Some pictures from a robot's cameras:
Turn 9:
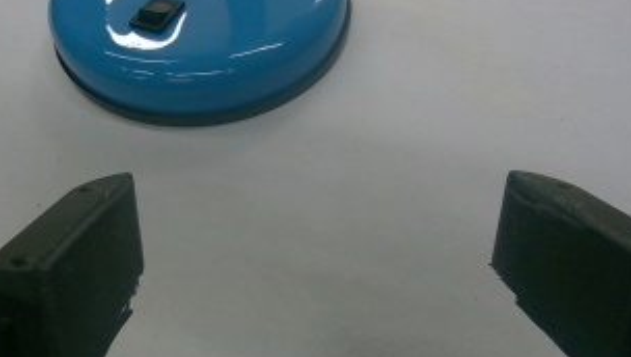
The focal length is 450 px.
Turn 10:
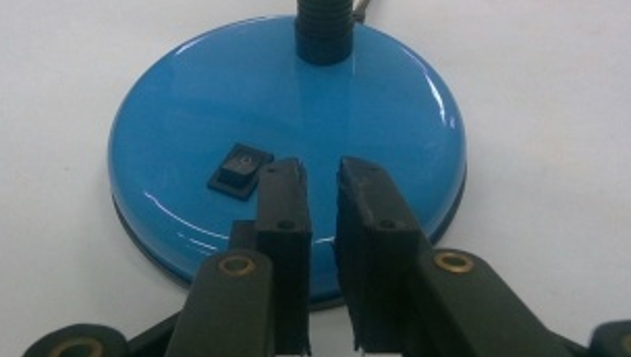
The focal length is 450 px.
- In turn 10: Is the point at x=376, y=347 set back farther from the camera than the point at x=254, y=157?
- nope
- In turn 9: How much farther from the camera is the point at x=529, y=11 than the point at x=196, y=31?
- ~4.9 cm
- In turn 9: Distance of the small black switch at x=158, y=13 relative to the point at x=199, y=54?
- ~2.8 cm
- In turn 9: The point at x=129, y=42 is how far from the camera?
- ~18.3 cm
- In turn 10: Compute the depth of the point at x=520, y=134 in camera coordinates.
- ~20.3 cm
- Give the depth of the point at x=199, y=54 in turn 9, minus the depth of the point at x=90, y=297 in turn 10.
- 2.8 cm
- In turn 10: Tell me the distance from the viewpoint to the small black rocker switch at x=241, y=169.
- ~15.2 cm
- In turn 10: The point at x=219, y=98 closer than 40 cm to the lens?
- yep
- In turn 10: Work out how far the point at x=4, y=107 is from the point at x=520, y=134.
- ~24.1 cm
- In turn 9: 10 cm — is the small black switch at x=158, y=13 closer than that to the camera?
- nope
